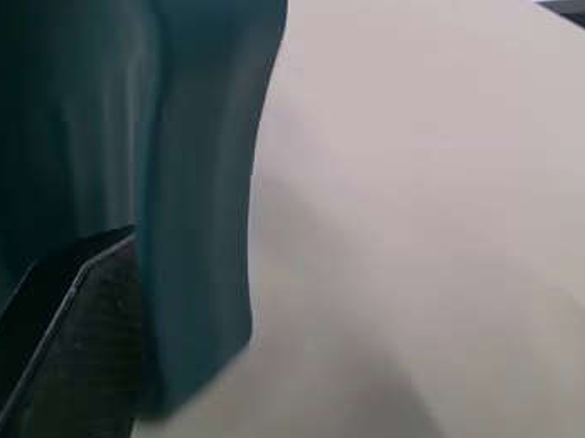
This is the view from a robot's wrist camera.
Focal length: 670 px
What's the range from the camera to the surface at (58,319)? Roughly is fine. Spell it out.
seven centimetres
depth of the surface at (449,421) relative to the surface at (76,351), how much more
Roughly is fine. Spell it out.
five centimetres
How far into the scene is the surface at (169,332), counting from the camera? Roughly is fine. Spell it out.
eight centimetres
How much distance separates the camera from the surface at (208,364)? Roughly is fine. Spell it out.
ten centimetres
